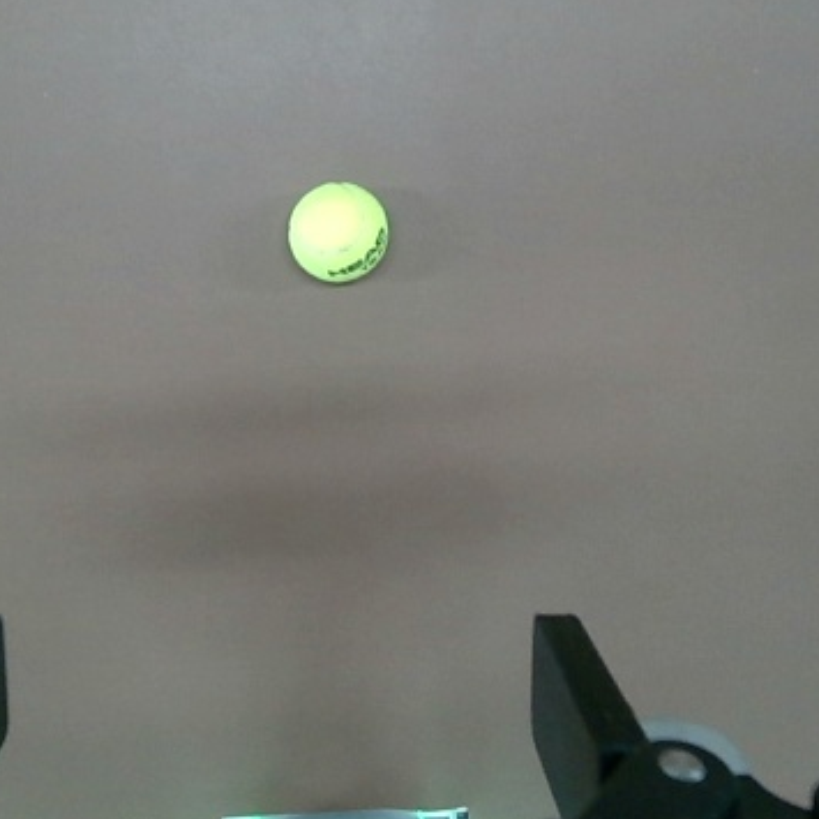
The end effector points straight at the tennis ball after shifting 0.018 m right and 0.064 m up.
